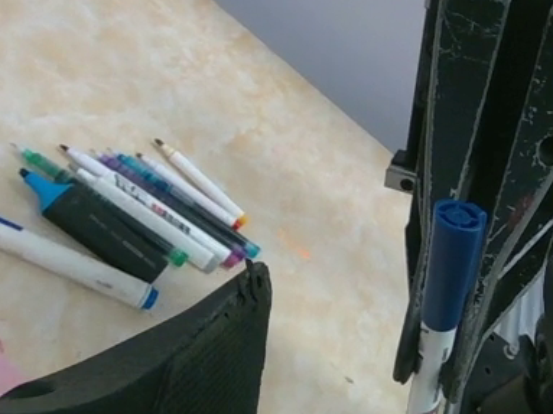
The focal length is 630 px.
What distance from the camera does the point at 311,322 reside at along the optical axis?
461 millimetres

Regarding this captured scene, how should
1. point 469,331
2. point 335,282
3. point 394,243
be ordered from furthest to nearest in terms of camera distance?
1. point 394,243
2. point 335,282
3. point 469,331

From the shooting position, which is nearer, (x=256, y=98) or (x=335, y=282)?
(x=335, y=282)

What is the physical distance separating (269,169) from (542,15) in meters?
0.369

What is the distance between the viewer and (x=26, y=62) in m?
0.469

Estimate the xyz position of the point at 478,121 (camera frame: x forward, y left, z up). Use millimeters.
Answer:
(186, -63, 27)

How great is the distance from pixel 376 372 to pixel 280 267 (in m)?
0.106

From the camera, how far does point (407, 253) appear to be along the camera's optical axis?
0.232m

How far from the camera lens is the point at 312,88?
0.645 metres

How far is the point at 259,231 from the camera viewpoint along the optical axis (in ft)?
1.604

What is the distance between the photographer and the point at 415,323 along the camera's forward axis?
0.596ft

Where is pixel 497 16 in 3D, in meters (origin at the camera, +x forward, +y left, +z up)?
(0.177, -0.066, 0.057)

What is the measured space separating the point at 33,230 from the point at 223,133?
18.2cm

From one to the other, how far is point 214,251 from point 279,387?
100mm

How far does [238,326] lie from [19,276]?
287mm

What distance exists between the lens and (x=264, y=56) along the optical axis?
634 mm

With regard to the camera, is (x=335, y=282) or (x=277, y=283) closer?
(x=277, y=283)

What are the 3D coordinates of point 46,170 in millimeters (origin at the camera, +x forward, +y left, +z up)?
(417, 136, 22)

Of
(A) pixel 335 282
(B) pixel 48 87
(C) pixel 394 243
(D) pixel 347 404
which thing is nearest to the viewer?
(D) pixel 347 404

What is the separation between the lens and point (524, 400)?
0.433m

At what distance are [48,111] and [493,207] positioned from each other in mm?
348

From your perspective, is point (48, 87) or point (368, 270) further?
point (368, 270)

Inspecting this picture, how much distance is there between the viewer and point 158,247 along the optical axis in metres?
0.423
